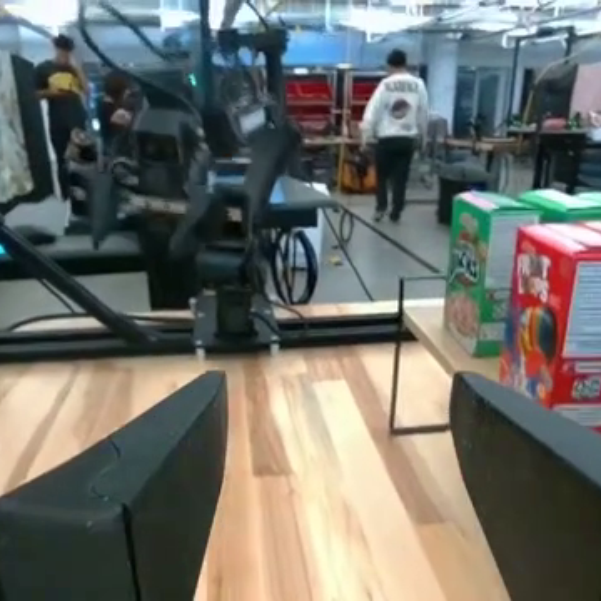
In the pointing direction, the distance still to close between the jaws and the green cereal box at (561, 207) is 31.7 cm.
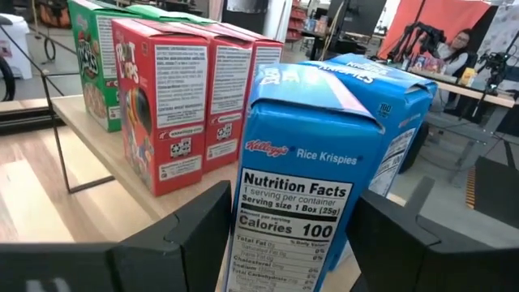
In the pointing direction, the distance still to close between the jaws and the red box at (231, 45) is 12.7 cm.
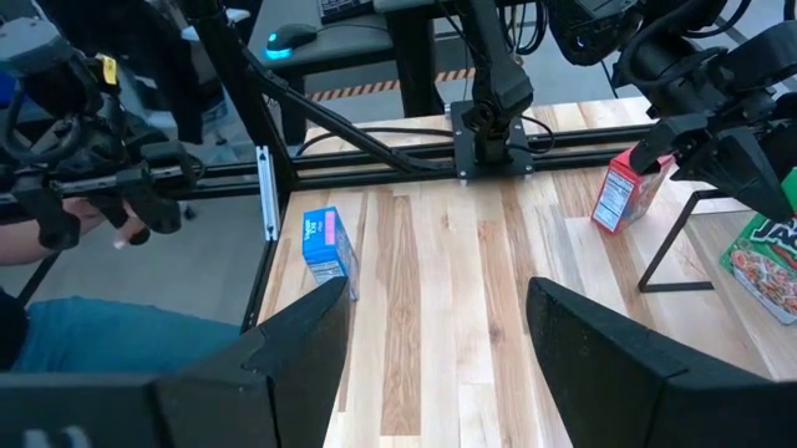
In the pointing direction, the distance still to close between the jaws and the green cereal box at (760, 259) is 21.2 cm.
